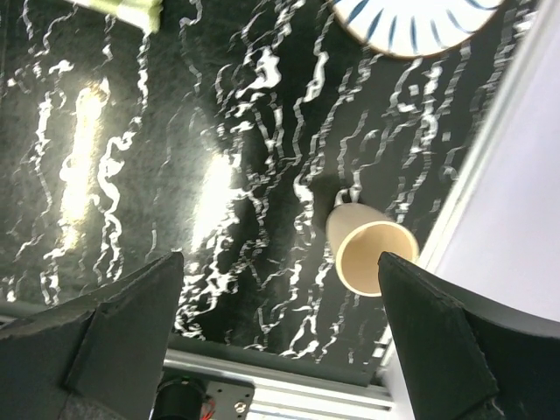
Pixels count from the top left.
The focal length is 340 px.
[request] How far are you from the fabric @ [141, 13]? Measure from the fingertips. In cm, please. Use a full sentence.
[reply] The straight-line distance between the gripper tips and the fabric @ [141, 13] is 29.0 centimeters.
